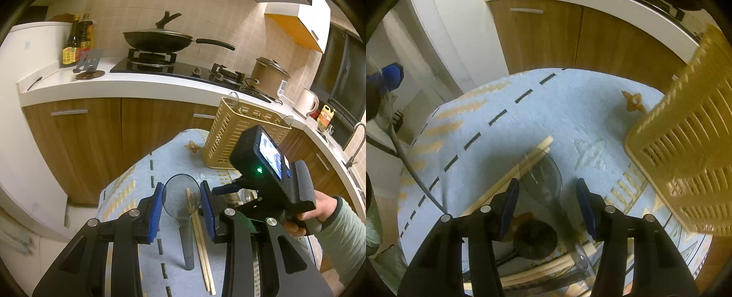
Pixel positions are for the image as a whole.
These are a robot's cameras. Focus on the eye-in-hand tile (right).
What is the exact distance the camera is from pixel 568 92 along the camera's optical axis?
16.1 centimetres

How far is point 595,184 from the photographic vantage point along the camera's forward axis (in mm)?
125

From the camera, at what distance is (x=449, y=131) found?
0.16m

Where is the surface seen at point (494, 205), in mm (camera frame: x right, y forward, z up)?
(-34, 80, -36)

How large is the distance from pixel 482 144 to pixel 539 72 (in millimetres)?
122

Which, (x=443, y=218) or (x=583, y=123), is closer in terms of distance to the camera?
(x=443, y=218)

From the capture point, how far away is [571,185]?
12.7 centimetres

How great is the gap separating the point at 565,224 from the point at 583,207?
0.04 metres

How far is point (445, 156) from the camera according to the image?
14.4cm

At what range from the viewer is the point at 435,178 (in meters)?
0.14

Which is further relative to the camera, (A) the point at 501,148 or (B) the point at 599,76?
(B) the point at 599,76

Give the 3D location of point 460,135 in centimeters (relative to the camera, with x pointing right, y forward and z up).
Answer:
(-11.0, 15.2, 1.7)

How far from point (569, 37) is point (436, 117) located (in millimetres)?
347

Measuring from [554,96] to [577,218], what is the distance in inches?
5.32

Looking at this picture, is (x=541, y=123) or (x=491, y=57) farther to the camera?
(x=491, y=57)

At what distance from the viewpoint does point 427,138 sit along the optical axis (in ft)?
0.52

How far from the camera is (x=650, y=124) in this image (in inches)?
3.51
